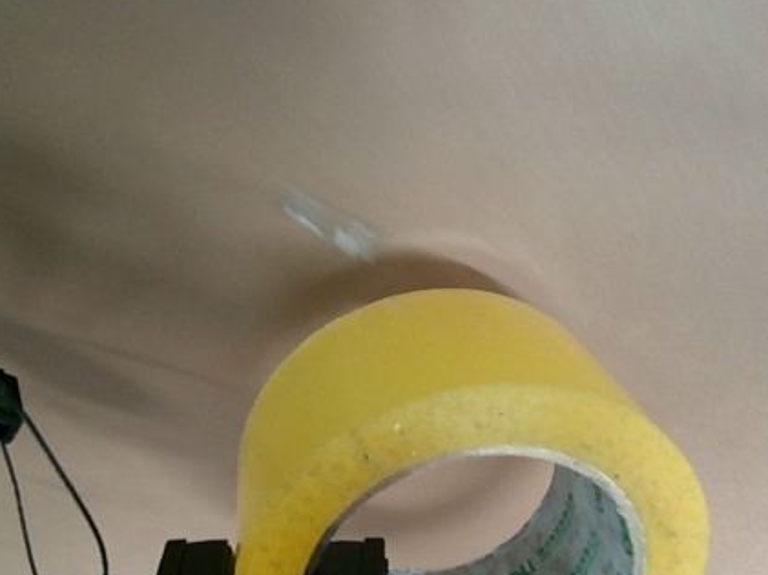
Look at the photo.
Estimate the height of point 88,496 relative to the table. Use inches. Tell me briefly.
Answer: Point 88,496 is 0 in above the table.
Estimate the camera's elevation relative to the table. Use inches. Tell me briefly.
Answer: The camera is 7 in above the table.
